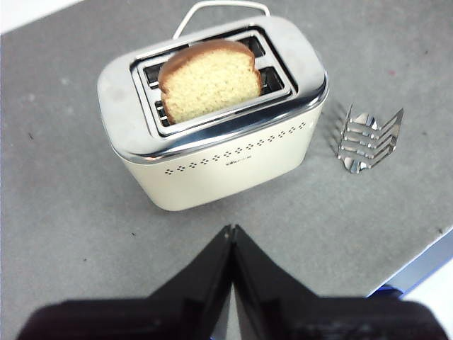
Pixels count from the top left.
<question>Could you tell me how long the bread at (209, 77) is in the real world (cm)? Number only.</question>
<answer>10.2</answer>
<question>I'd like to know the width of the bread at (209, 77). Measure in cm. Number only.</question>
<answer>6.7</answer>
